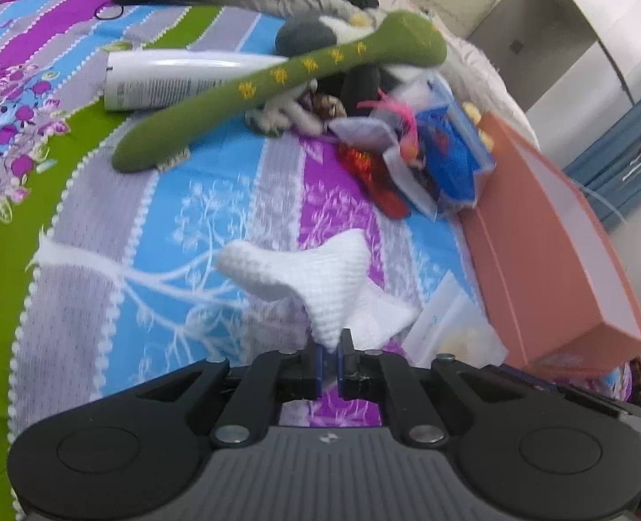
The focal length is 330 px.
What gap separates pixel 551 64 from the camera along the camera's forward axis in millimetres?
1390

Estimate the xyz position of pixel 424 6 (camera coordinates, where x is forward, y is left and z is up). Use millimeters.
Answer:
(1410, -590, 1477)

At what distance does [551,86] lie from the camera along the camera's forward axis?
1.406 metres

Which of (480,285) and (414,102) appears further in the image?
(480,285)

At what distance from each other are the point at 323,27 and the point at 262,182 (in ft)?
0.769

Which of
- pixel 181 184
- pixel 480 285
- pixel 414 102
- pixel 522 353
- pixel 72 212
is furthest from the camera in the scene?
pixel 480 285

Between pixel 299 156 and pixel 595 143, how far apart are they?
8.614 ft

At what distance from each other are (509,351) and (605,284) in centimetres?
33.9

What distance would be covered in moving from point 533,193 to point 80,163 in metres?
0.419

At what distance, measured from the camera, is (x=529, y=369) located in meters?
0.260

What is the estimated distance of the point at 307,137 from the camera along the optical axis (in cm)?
33.6

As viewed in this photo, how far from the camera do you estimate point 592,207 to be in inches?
68.62

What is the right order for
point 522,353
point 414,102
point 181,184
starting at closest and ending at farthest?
1. point 181,184
2. point 522,353
3. point 414,102

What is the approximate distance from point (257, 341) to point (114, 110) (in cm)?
24.8

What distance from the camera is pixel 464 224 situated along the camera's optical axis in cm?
39.3

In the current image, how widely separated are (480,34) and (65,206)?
229.5cm

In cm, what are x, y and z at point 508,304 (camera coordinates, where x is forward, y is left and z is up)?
(29.6, -19.2, -4.6)

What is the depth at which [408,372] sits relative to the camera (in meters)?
0.090

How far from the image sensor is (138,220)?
196mm

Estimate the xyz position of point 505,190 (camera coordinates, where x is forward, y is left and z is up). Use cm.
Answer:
(33.8, -21.8, 8.3)

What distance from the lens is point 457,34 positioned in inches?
61.25

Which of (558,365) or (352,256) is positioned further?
(558,365)

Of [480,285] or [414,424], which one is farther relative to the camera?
[480,285]
